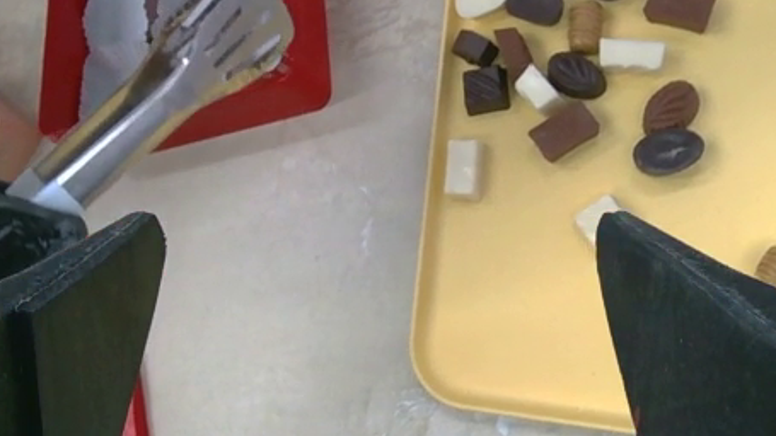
Determine how far the end effector tips are from the brown chocolate at 671,109. (Unit: inches) Reply in plain English.
The Euclidean distance from the gripper fingertips to the brown chocolate at 671,109 is 11.8 inches.

Determine how far the end effector tips are from the yellow tray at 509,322. (Unit: inches) Reply in plain English.
The Euclidean distance from the gripper fingertips to the yellow tray is 11.4 inches.

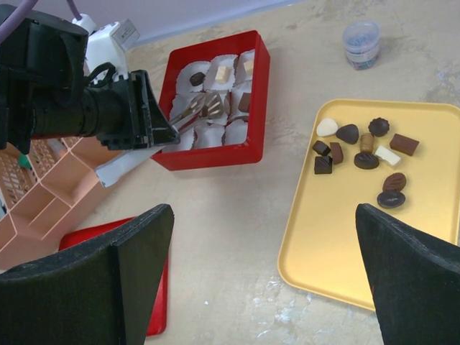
Determine how far the end effector tips are from the red box at 232,154. (Unit: inches) Reply in plain English.
The Euclidean distance from the gripper fingertips to the red box at 232,154 is 14.7 inches.

Determine how far the end effector tips are from the yellow tray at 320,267. (Unit: inches) Reply in plain English.
The Euclidean distance from the gripper fingertips to the yellow tray is 12.5 inches.

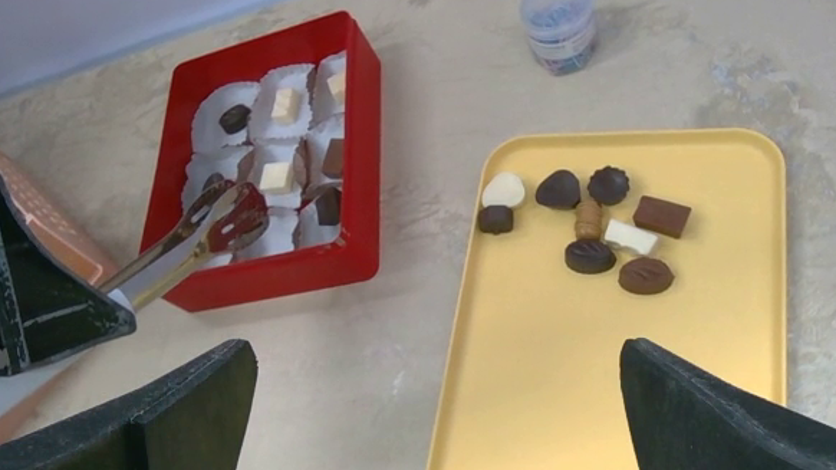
Determine how far the end effector tips are from the red box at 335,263. (Unit: inches) Reply in plain English.
The Euclidean distance from the gripper fingertips to the red box is 13.9 inches.

Determine how far the end effector tips are from the brown chocolate at 661,216. (Unit: inches) Reply in plain English.
The Euclidean distance from the gripper fingertips to the brown chocolate at 661,216 is 13.2 inches.

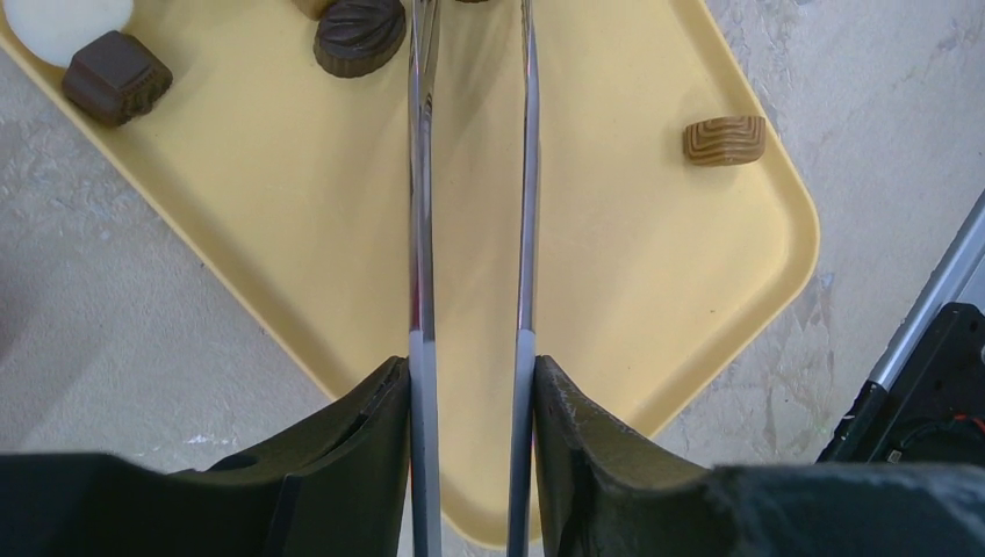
Determine how far the end effector tips are from the brown chocolate at 117,78. (Unit: inches) Reply in plain English.
The Euclidean distance from the gripper fingertips to the brown chocolate at 117,78 is 5.3 inches.

Determine how far the end effector tips are from the chocolate group at 360,34. (Unit: inches) Reply in plain English.
The Euclidean distance from the gripper fingertips to the chocolate group at 360,34 is 4.7 inches.

